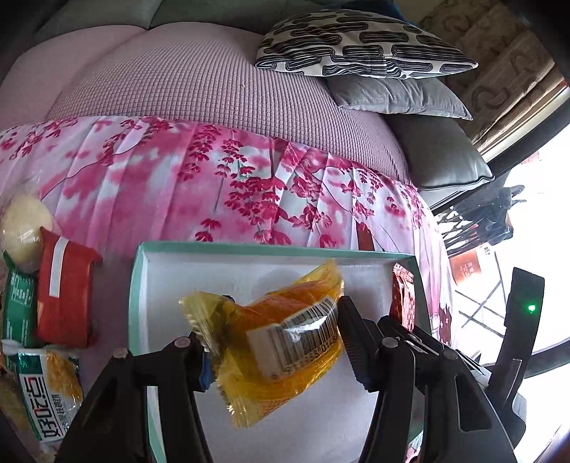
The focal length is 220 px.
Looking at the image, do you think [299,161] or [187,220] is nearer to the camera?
[187,220]

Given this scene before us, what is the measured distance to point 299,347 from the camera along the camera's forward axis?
3.42 inches

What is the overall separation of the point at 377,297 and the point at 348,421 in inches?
5.34

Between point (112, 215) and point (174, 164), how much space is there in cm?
7.3

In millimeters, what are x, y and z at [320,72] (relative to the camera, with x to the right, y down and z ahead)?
(65, -309, 299)

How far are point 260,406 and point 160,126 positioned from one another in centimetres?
25.5

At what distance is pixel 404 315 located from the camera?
171mm

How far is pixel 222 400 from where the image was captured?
0.397 feet

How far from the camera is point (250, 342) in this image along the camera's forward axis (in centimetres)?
8.2

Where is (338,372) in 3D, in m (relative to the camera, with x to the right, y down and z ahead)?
(0.048, 0.114, 0.168)

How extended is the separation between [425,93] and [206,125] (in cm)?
48.3

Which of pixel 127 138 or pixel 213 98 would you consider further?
pixel 213 98

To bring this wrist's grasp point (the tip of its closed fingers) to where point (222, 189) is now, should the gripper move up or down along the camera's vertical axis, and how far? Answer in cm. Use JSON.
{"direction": "up", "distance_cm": 8.5}

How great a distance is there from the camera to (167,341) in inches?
4.80

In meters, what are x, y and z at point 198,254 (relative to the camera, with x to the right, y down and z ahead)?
(-0.058, 0.007, 0.140)

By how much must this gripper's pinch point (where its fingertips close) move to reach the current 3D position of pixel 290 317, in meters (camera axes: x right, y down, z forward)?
(0.003, -0.003, -0.037)

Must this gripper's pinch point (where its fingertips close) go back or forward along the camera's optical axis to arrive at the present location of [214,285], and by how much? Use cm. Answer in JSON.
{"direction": "forward", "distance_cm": 2.1}

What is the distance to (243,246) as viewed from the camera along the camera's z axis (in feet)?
0.478

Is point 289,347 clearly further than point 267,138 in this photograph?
No

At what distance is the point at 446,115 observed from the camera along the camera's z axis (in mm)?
371

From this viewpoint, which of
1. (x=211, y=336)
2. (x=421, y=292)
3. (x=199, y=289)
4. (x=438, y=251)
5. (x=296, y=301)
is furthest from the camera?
(x=438, y=251)

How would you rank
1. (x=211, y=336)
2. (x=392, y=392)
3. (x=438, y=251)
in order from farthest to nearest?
(x=438, y=251)
(x=211, y=336)
(x=392, y=392)

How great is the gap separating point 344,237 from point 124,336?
0.227 metres

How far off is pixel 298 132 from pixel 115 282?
10.93 inches

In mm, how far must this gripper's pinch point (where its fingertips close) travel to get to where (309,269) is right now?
66

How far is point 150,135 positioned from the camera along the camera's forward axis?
0.568ft

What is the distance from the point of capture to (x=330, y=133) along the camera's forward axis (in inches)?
12.19
